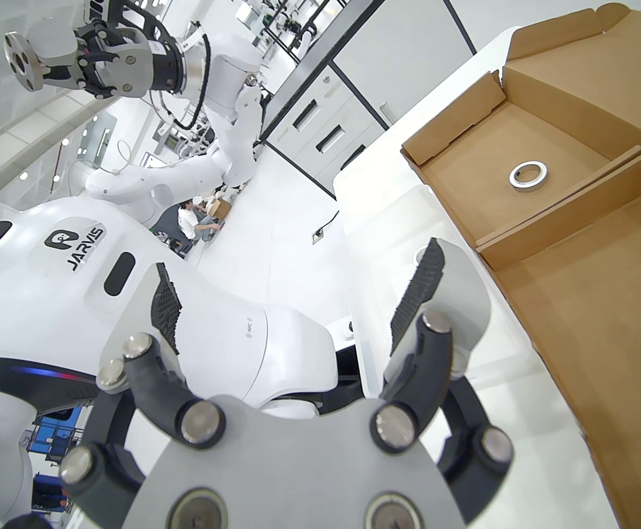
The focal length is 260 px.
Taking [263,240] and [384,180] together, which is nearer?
[384,180]

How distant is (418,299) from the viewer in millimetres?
91

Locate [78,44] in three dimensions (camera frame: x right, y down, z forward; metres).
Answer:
(-0.248, -0.225, 0.214)

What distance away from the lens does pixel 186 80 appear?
30.9 centimetres

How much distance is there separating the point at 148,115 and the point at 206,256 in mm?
3233

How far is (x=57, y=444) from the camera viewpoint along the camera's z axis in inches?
115.11

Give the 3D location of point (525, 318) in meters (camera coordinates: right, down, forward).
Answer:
(0.263, 0.071, 0.343)

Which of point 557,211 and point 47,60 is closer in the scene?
point 47,60

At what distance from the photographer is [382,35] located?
0.752 metres

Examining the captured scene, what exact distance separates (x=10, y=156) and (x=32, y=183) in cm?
112.4

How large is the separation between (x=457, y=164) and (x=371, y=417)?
0.577 meters

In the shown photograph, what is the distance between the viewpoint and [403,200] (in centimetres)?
46.4

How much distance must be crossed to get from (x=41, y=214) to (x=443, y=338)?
1.527 ft

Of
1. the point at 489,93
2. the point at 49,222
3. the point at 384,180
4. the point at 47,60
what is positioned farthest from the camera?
the point at 384,180

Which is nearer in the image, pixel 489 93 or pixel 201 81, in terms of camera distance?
pixel 201 81

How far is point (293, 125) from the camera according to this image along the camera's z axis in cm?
91.6

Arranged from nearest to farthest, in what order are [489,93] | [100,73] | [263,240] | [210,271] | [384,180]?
[100,73], [489,93], [384,180], [263,240], [210,271]

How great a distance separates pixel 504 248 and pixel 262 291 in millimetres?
2391

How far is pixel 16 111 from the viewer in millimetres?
3331

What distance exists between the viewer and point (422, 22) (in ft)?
2.429

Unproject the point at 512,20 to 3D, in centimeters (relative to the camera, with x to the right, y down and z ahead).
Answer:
(125.0, -156.2, 150.4)

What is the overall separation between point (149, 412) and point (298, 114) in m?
1.012

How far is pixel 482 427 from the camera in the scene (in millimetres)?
72
